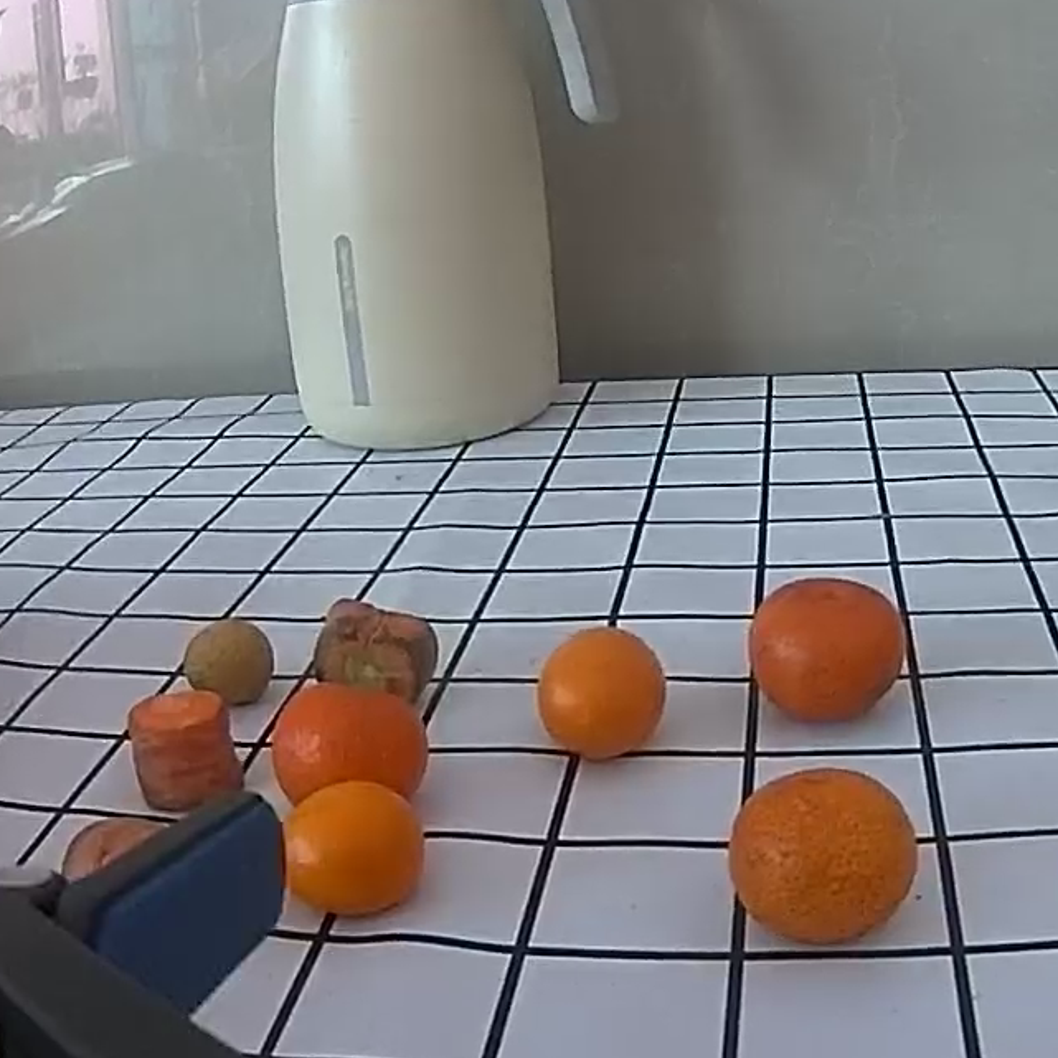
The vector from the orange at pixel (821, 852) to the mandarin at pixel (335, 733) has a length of 12.4 cm.
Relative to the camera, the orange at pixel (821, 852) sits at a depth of 24.4 cm.
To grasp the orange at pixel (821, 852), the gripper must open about 3.9 cm.
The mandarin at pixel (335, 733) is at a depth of 29.1 cm.
